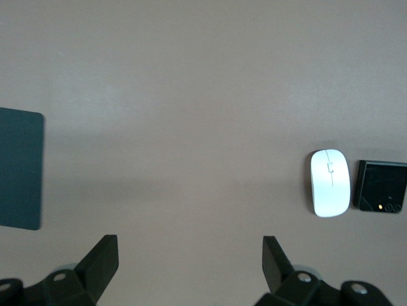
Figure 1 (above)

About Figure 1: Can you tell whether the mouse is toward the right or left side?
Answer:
right
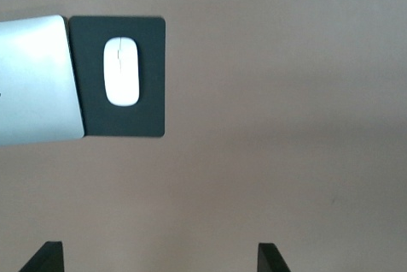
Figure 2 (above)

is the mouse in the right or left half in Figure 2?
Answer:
left
